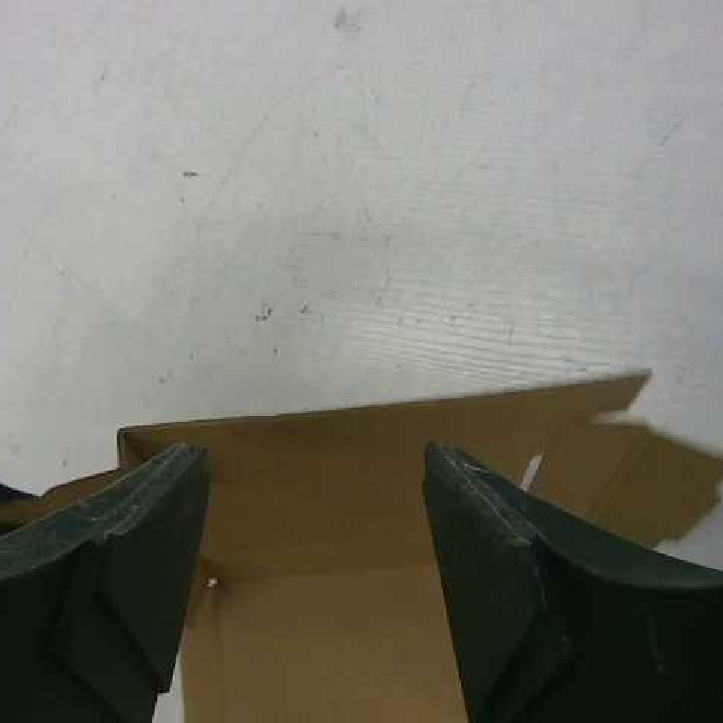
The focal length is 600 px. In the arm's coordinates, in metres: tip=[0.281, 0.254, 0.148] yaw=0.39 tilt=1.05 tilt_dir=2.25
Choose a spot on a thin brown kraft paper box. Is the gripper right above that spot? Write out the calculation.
Thin brown kraft paper box: pixel (318, 624)
Spot straight below the gripper: (452, 430)
Offset right in the picture ≈ -0.057 m
Offset up in the picture ≈ -0.089 m
Picture right, in the arm's axes = (cos(yaw), sin(yaw)) = (cos(0.39), sin(0.39)) = (0.925, 0.380)
Picture up, in the arm's axes = (-sin(yaw), cos(yaw)) = (-0.380, 0.925)
Move = offset right × picture right + offset up × picture up = -0.057 × (0.925, 0.380) + (-0.089) × (-0.380, 0.925) = (-0.019, -0.104) m
Goal = tip + move = (0.281, 0.254) + (-0.019, -0.104) = (0.262, 0.150) m
Distance to move = √((-0.019)² + (-0.104)²) = 0.106 m
Lined up (within 0.02 m)? 0.106 ≥ 0.02, so no
